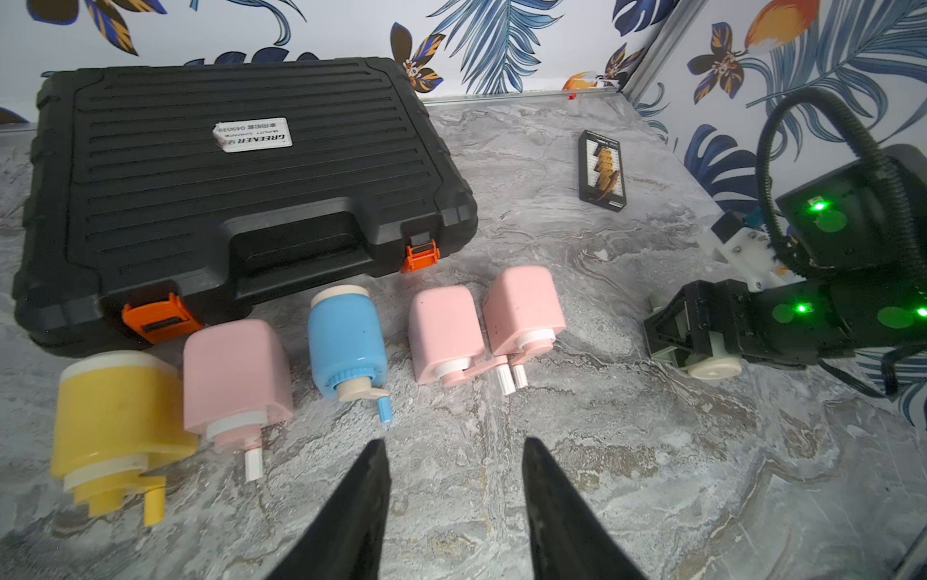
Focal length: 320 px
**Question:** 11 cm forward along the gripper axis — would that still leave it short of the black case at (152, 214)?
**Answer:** yes

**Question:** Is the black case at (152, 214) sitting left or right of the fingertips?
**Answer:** I'm going with left.

